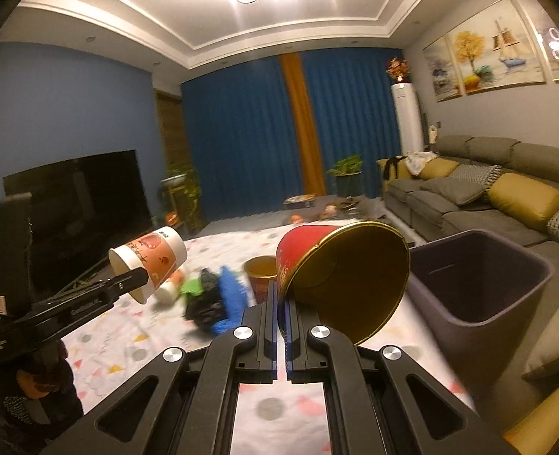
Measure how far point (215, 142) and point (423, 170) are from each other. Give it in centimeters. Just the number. 286.6
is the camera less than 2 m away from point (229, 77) No
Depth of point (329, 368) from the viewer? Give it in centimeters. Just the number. 6.3
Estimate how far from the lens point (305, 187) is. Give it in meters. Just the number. 3.331
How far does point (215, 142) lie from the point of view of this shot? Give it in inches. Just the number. 127.6
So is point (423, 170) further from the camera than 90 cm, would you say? Yes
